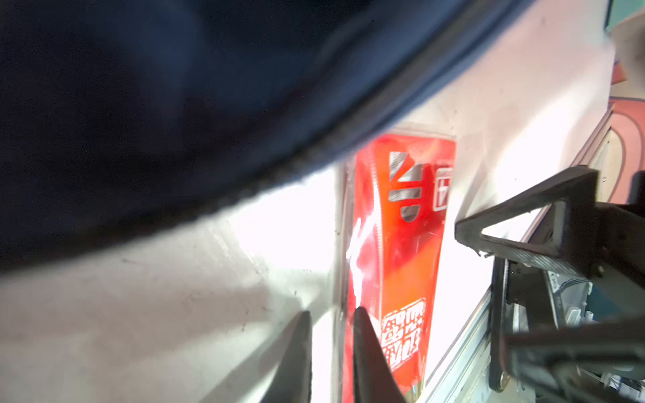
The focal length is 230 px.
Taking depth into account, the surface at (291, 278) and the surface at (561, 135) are 346 millimetres apart.
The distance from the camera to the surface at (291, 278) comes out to 89 millimetres.
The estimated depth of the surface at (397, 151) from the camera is 104 millimetres.
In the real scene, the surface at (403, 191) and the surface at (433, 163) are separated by 27 millimetres, point to point.
